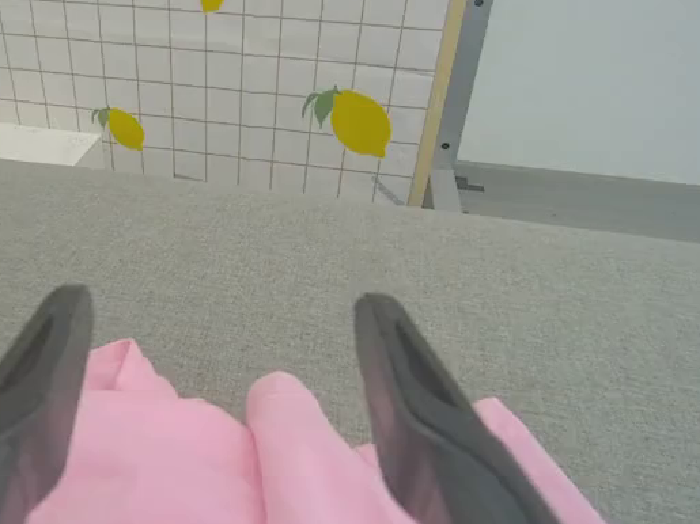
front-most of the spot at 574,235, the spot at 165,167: spot at 574,235
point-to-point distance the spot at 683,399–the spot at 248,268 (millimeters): 197
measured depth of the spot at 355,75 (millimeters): 873
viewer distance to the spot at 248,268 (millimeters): 349
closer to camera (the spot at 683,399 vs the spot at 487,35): spot at 683,399
